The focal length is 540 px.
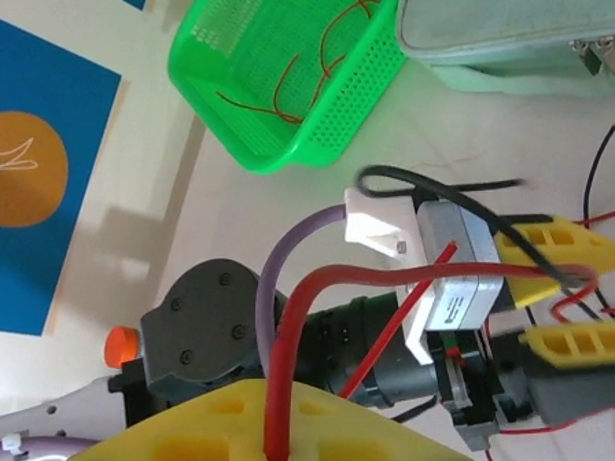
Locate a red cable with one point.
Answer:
(345, 276)

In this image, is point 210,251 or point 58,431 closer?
point 58,431

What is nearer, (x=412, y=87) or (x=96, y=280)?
(x=412, y=87)

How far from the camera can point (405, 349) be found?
266mm

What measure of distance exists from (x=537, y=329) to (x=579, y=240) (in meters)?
0.059

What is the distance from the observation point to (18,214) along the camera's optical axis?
73.1 centimetres

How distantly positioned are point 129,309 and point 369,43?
0.593m

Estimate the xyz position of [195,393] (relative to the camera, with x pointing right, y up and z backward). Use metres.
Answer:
(-0.051, -0.074, -0.244)

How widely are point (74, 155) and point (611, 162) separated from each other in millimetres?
678

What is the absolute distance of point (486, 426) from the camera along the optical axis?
0.834 ft

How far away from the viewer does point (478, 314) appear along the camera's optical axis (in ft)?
0.770

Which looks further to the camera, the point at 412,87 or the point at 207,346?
the point at 412,87

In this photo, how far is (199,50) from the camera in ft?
2.588

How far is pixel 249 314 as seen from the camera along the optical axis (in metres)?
0.233

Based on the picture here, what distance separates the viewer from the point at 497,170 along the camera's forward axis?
48.5 centimetres

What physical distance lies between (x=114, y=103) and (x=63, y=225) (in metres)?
0.202

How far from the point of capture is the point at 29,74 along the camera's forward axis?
0.715 meters

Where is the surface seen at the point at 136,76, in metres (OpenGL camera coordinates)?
(-0.270, 0.244, -0.825)
